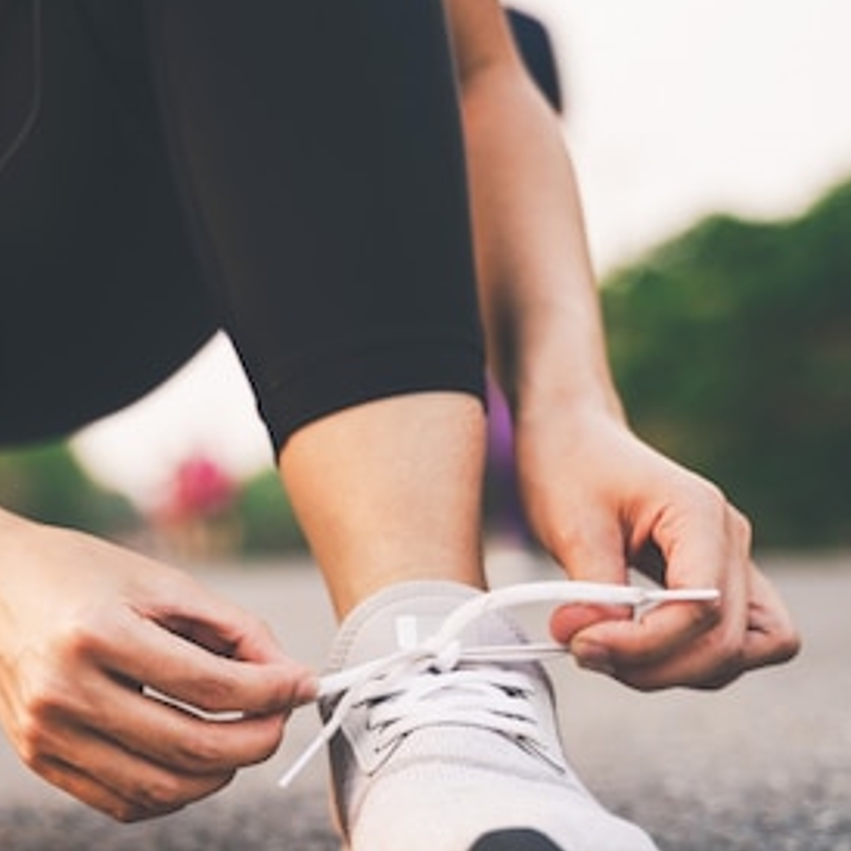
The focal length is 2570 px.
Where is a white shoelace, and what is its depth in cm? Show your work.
Pixel: (448, 656)
Edges: (281, 778), (715, 591)
Apparent size = √((715 − 281)² + (778 − 591)²) = 473 px
True size ≈ 14.6 cm
Depth = focal length × true size / apparent size = 2570 × 14.6 / 473 = 79.3 cm
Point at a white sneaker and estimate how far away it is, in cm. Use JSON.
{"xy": [476, 796], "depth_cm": 75.1}
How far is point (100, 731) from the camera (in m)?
0.76
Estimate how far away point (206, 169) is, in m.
0.86
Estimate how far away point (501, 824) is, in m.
0.73
